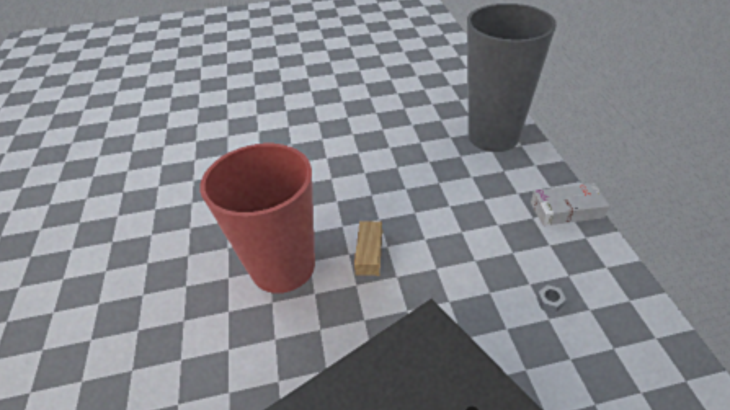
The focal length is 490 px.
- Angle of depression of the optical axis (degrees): 44 deg
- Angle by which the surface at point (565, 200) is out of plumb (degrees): 90 deg
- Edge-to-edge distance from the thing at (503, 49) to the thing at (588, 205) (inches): 2.7 inches
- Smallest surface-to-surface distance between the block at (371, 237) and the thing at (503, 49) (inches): 5.5 inches
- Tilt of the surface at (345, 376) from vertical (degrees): 90 deg
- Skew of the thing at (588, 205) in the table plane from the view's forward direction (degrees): 87 deg
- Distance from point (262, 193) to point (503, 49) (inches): 8.4 inches
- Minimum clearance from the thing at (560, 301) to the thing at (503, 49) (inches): 6.3 inches
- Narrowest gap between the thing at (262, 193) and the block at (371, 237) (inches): 1.2 inches
